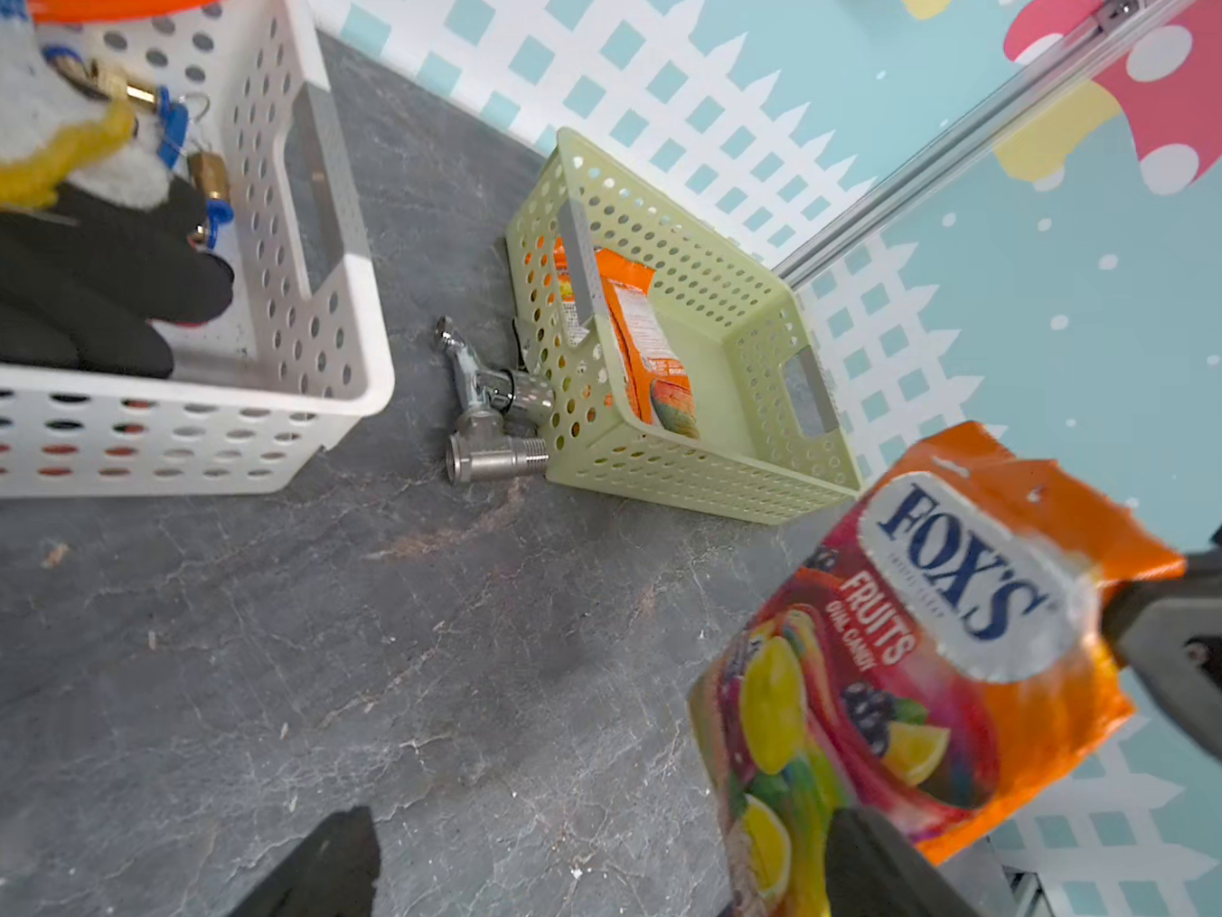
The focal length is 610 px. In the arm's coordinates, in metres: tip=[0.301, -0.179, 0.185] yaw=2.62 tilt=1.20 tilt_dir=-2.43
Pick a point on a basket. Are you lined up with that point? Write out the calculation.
Basket: pixel (653, 467)
Spot straight below the gripper: (257, 904)
Gap right in the image ≈ 0.152 m
Gap up in the image ≈ 0.219 m
Image right, in the arm's axes = (cos(yaw), sin(yaw)) = (cos(2.62), sin(2.62)) = (-0.867, 0.498)
Image up, in the arm's axes = (-sin(yaw), cos(yaw)) = (-0.498, -0.867)
Move = gap right · image right + gap up · image up = 0.152 · (-0.867, 0.498) + 0.219 · (-0.498, -0.867) = (-0.241, -0.114) m
Target = tip + move = (0.301, -0.179) + (-0.241, -0.114) = (0.060, -0.293) m
Distance to move = √((-0.241)² + (-0.114)²) = 0.267 m
Lined up (within 0.02 m)? 0.267 ≥ 0.02, so no
